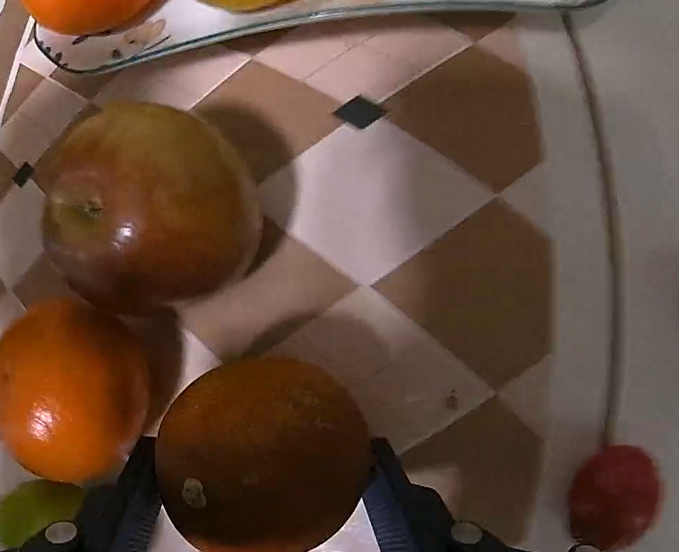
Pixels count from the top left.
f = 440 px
In the comparison between point column 252, row 414 and point column 293, row 133, the closer to the camera is point column 252, row 414.
The camera sees point column 354, row 426 at a depth of 4 inches.
The z-distance from the camera to point column 623, row 243 is 5 inches.
The distance between the lens and point column 215, row 48 is 6 inches.
For point column 488, row 20 versus point column 79, row 95, closer to the camera is point column 488, row 20.
The vector from point column 79, row 95 to point column 488, row 20 has a length of 7 inches.
